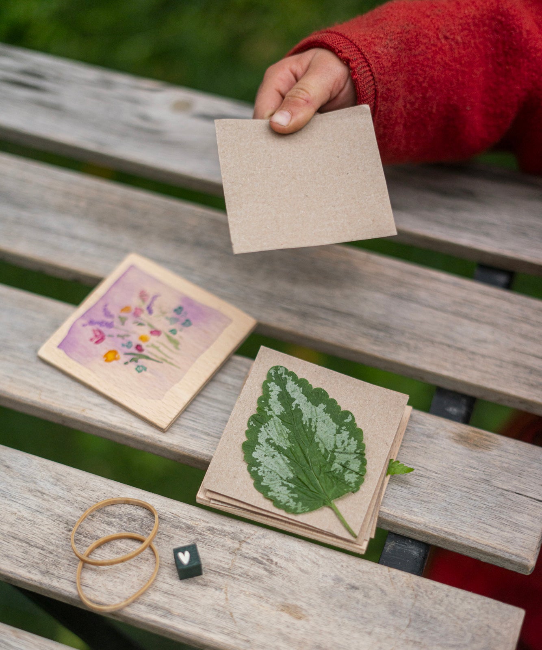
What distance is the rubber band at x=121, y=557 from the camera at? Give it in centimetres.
44.3 centimetres
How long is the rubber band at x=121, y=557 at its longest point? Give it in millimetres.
48 millimetres
